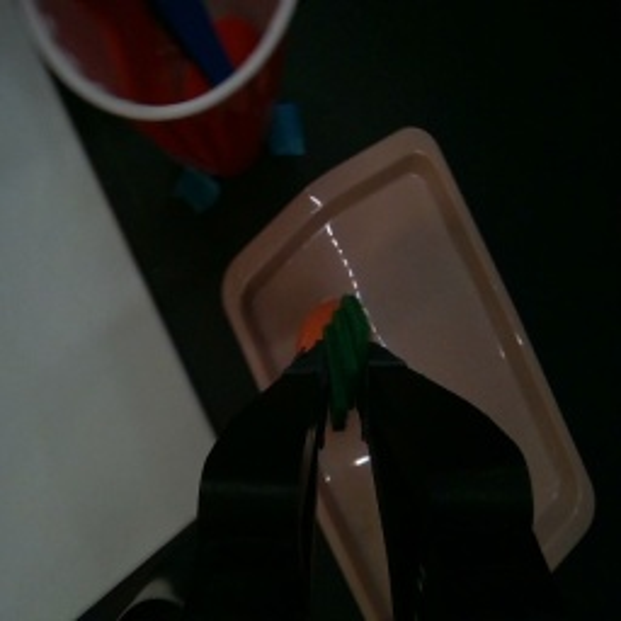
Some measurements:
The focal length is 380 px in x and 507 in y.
1. How far apart, point to point, are the spot at pixel x=61, y=372 and the pink plate near x=462, y=268?
About 23.6 cm.
2. Give me the range from the camera to the pink plate near x=462, y=268.
About 23.3 cm.
3. What's the distance to the spot at pixel x=314, y=115 from the camera position?
About 23.9 cm.
4. Is the spot at pixel x=561, y=115 nearer to the point the photo was taken from than the spot at pixel x=122, y=355?
No.
5. From where this photo was taken, how far away is the spot at pixel x=275, y=246?
About 22.2 cm.
6. How far does the camera sit from the spot at pixel x=180, y=566?
About 21.1 cm.
7. Camera distance of the spot at pixel x=602, y=156?
About 25.3 cm.
